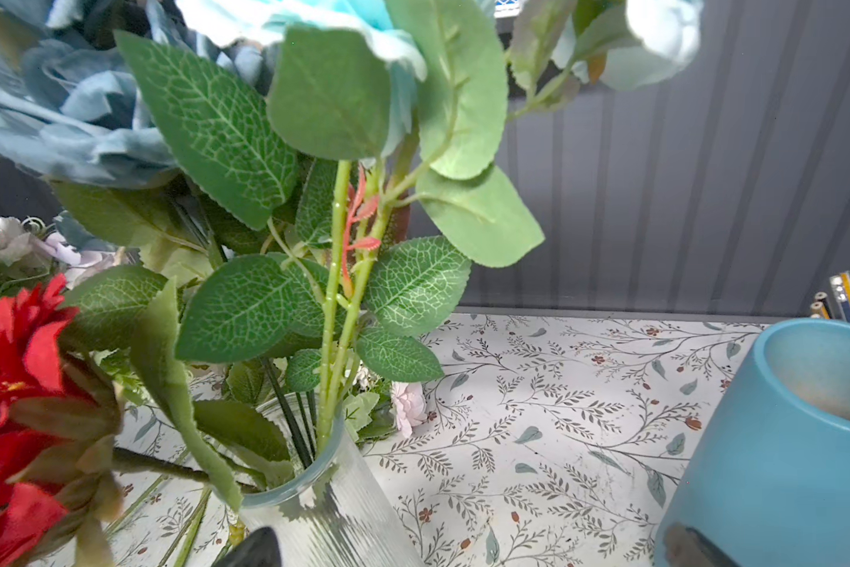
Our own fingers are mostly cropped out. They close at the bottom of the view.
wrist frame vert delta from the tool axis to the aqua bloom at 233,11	108mm up
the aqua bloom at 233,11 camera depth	89mm
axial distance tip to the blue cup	65mm
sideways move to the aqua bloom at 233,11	56mm to the left
